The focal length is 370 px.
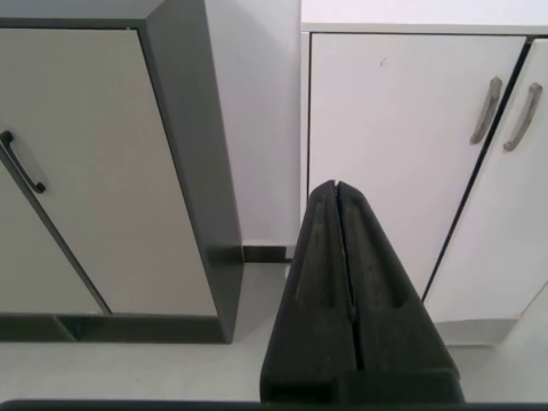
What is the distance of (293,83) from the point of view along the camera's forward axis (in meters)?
0.761

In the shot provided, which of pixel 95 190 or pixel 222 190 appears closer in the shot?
pixel 95 190

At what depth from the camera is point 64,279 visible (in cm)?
78.8

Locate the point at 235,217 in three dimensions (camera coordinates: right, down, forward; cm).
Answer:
(-10.0, 3.2, 99.4)

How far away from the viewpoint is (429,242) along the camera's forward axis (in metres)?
0.650

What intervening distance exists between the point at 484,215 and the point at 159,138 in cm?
51.2

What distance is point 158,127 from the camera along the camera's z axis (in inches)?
20.18

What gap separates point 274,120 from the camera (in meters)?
0.820

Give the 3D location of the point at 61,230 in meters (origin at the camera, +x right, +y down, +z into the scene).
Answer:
(-0.368, 0.043, 0.683)

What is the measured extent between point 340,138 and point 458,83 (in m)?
0.158

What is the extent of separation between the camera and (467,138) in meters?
0.495

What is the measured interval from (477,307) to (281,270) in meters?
0.539

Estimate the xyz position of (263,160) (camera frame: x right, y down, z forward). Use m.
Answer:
(-0.026, -0.106, 0.897)

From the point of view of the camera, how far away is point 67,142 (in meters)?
0.545

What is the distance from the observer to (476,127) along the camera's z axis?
481 mm

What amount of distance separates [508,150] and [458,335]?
0.584m

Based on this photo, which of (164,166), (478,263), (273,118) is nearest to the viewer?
(164,166)

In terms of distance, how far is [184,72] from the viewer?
1.817 ft

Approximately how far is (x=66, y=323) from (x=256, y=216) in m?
0.524

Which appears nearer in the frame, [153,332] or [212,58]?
[212,58]

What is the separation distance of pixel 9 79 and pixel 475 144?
603 millimetres

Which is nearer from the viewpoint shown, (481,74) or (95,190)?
(481,74)

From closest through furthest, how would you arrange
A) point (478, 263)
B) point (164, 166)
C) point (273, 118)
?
point (164, 166)
point (478, 263)
point (273, 118)
